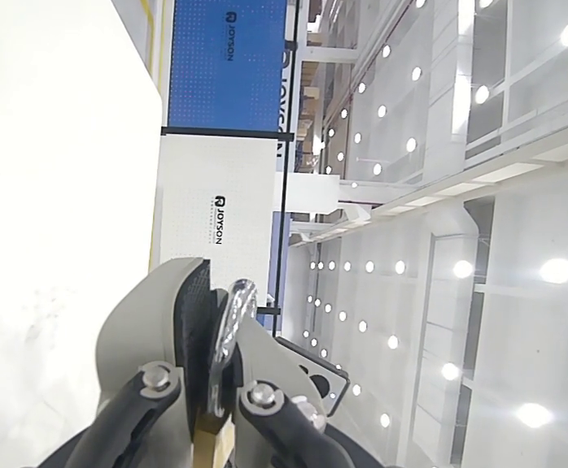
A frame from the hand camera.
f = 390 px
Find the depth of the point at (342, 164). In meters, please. ~9.64 m
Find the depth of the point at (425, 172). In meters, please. ~8.41 m
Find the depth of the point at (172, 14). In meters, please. ~3.12 m
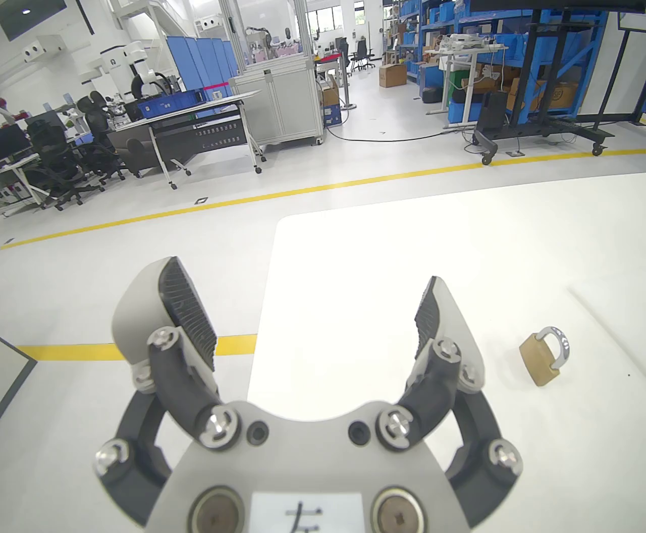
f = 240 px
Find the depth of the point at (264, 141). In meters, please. ~2.94 m
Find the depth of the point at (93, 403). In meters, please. ~1.01 m
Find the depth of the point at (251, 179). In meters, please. ~2.49 m
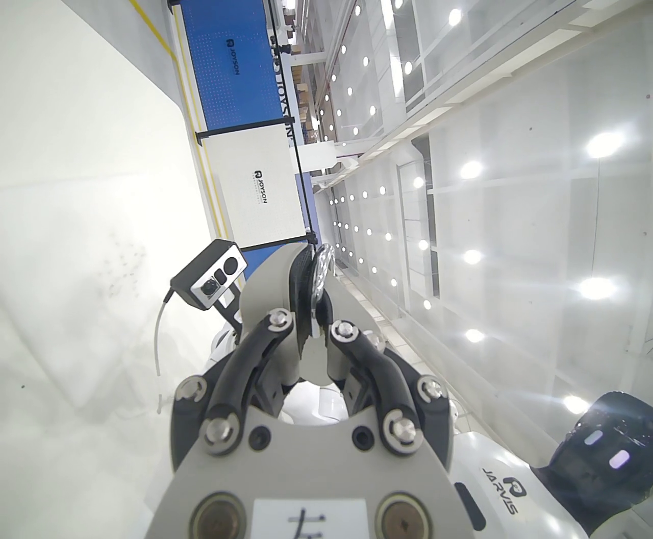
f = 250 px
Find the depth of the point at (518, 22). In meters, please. ~4.11 m
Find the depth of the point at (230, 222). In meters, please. ~3.07 m
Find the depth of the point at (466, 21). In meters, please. ~5.02 m
